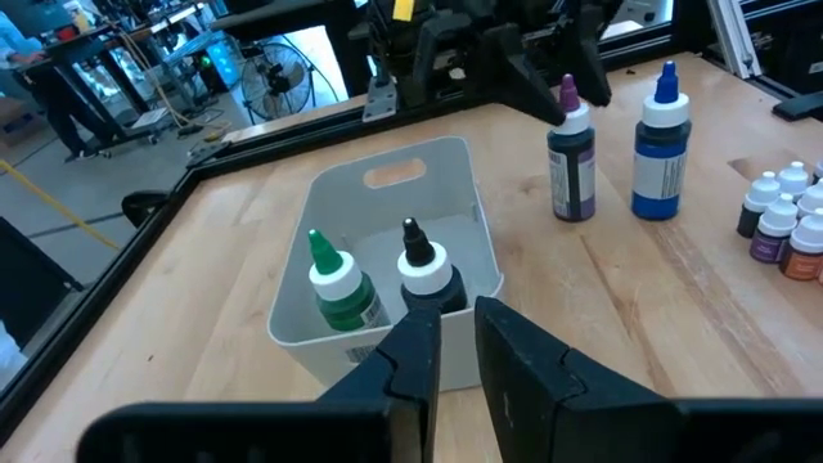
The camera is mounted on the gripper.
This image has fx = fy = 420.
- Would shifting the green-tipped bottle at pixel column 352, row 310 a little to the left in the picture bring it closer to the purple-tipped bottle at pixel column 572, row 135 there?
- no
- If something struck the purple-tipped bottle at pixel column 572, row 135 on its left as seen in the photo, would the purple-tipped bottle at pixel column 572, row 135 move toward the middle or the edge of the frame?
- the edge
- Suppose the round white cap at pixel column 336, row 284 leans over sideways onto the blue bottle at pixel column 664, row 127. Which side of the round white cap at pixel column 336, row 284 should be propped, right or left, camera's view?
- right
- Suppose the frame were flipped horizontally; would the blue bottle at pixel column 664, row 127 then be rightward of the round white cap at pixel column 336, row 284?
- no
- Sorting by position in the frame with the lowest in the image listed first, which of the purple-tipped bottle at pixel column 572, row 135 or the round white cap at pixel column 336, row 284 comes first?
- the round white cap
